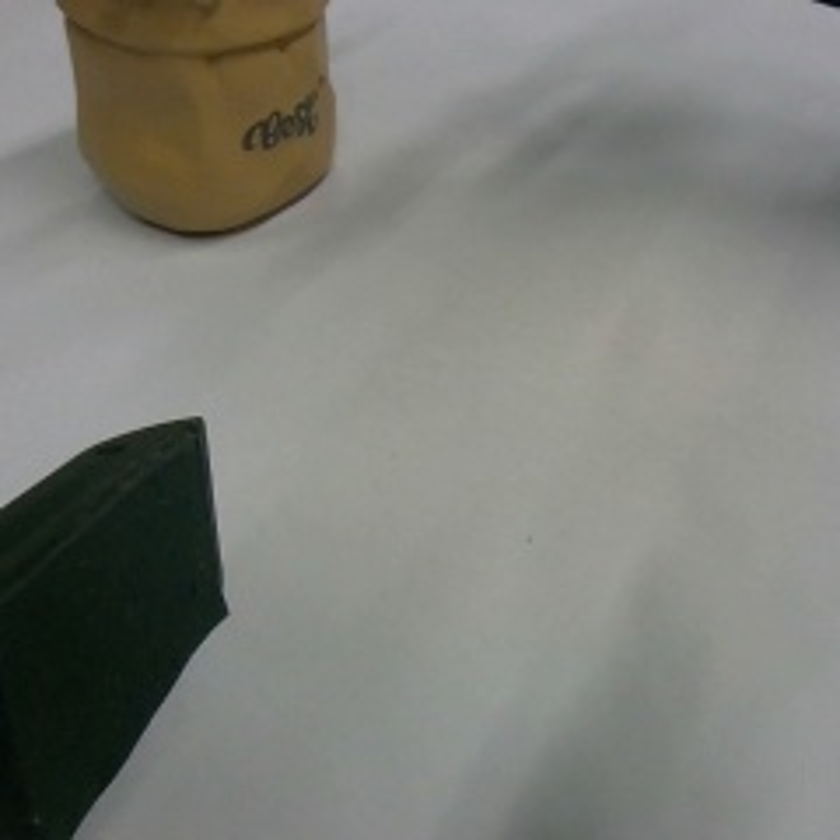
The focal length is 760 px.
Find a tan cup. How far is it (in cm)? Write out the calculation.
Location: (204, 110)
Edges: (78, 117), (334, 117)
Apparent size = 334 - 78 = 256 px
Physical size ≈ 7.9 cm
Depth = focal length × physical size / apparent size = 760 × 7.9 / 256 = 23.5 cm
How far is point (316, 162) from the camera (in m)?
0.268
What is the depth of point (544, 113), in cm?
33.5
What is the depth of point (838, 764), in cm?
16.2
